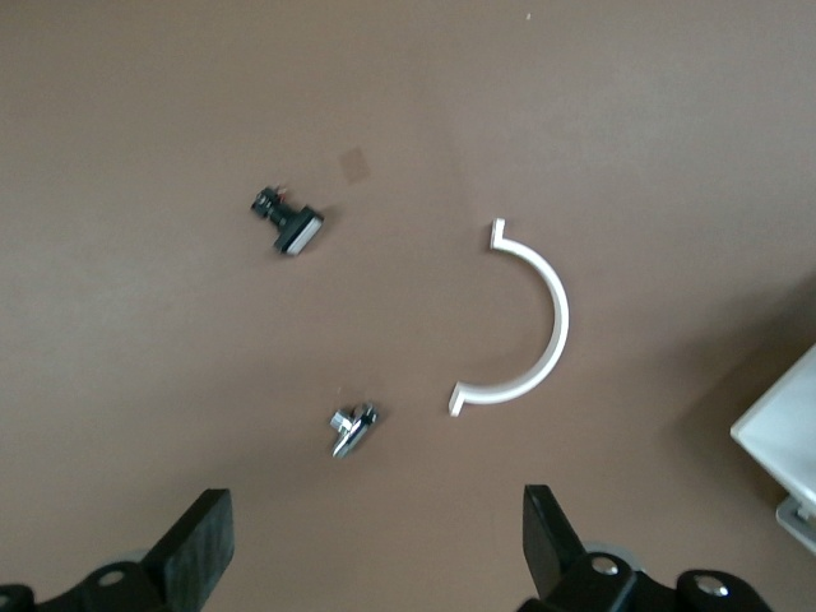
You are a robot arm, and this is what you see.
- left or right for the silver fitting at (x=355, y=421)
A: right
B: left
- B
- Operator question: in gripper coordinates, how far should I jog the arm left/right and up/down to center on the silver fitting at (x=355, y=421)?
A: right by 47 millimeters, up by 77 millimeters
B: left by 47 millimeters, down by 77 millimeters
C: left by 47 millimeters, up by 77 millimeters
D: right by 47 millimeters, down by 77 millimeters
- B
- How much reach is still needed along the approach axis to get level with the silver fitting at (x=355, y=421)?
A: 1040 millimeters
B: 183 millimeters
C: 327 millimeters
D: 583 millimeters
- C
